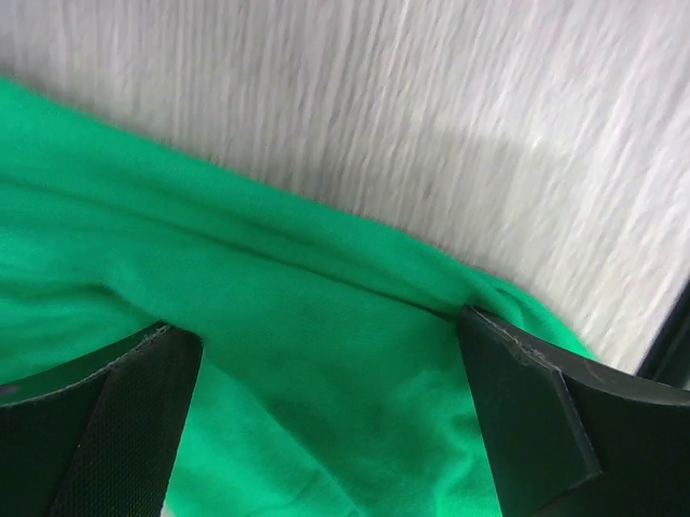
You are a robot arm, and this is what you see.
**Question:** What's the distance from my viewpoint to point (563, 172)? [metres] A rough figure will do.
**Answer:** 0.13 metres.

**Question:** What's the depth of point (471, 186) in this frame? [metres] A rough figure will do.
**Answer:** 0.14 metres.

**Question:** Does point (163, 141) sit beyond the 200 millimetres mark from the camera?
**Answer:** No.

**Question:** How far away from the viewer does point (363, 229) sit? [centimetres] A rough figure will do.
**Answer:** 13 centimetres.

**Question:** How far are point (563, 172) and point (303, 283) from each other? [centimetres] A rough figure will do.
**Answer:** 9 centimetres.

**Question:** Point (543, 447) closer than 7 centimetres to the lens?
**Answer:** No.

